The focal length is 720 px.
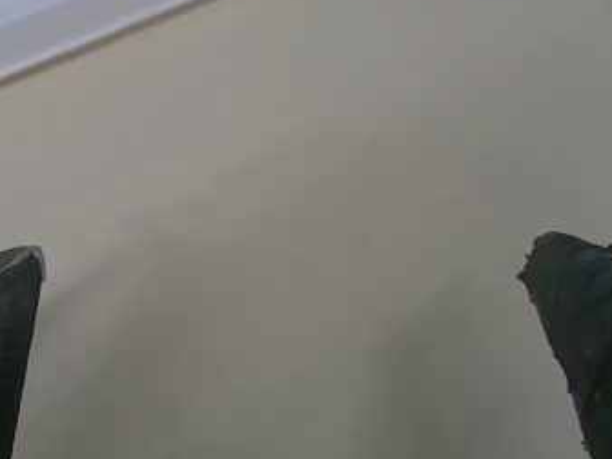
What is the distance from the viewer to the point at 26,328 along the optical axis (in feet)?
0.308

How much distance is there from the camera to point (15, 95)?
16.5cm

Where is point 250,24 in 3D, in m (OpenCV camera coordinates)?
(-0.015, -0.054, 0.186)

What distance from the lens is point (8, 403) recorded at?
0.276 feet

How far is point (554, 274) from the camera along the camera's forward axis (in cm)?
10.0

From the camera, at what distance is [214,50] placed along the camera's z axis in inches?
7.10

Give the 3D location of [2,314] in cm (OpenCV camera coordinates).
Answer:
(-3.6, 1.0, 8.3)

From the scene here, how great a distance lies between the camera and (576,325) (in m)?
0.094

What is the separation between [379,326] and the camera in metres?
0.140

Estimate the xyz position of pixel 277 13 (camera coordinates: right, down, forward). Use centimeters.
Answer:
(-0.8, -5.7, 19.0)

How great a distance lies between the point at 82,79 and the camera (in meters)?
0.170

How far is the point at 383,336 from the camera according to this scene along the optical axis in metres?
0.138
